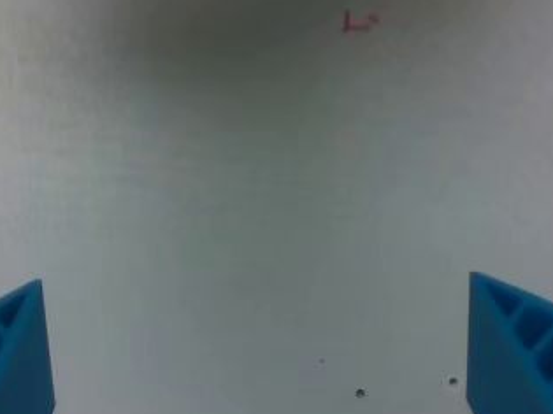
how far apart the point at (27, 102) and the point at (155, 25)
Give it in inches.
2.1
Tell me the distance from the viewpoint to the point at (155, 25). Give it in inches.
14.1
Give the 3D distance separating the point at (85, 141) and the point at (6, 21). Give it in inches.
1.9
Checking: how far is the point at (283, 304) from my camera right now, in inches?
15.9
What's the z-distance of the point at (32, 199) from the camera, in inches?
15.0
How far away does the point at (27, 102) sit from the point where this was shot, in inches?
14.4
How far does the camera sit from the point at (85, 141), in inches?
14.7
